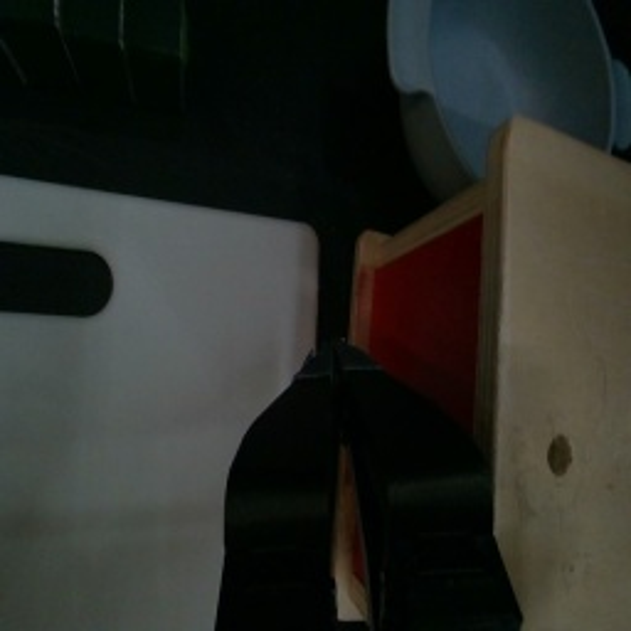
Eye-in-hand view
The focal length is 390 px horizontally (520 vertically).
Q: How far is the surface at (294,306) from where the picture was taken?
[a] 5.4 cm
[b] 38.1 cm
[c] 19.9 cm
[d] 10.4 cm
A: c
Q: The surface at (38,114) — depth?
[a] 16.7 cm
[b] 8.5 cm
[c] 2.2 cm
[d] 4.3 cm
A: a
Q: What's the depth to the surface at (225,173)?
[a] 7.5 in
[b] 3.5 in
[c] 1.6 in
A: a
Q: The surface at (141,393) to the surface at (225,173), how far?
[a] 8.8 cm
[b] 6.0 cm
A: a
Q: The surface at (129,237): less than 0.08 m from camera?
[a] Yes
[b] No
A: b
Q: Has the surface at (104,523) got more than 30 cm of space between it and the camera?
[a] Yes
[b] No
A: b
